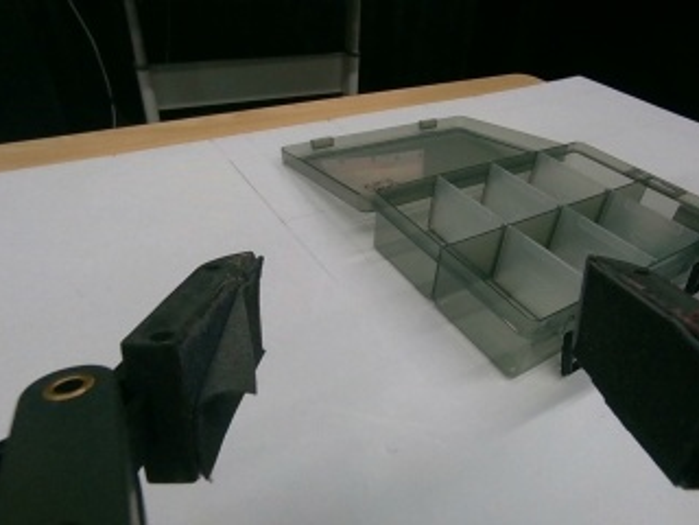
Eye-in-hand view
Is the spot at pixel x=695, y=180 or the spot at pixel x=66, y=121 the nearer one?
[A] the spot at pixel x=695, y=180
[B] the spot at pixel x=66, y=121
A
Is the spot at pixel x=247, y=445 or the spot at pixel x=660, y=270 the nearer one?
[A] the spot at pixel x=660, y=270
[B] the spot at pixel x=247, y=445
B
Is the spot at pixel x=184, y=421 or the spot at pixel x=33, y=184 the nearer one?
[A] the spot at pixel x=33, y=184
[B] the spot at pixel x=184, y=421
B
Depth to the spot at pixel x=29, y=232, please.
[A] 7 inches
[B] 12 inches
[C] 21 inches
B
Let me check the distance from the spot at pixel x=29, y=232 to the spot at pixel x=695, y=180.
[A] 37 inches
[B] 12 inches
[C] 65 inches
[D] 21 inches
D
